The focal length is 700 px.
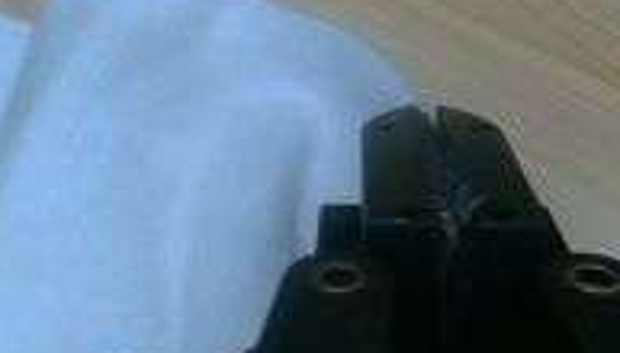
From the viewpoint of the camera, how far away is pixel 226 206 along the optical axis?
17.8cm

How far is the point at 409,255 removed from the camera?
3.14 inches

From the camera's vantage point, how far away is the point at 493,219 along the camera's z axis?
7.8 centimetres

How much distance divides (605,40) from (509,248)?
0.161m

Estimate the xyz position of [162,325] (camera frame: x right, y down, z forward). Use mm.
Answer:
(-36, 36, 175)

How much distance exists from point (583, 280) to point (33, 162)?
0.505ft

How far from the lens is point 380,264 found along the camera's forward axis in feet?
0.246

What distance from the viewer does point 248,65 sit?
0.183m

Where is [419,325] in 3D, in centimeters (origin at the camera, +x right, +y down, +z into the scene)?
(1.3, 1.7, 8.1)

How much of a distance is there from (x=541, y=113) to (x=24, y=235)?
0.147 meters

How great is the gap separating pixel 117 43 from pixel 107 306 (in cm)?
7.0

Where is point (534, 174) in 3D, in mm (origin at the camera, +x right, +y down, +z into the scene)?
(65, 0, 197)

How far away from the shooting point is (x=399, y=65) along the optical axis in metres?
0.212

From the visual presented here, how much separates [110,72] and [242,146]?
4.3 centimetres

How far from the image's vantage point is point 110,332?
0.176 metres

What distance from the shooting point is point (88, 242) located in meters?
0.182

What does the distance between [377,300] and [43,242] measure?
0.445 feet

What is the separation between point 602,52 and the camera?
0.211 metres
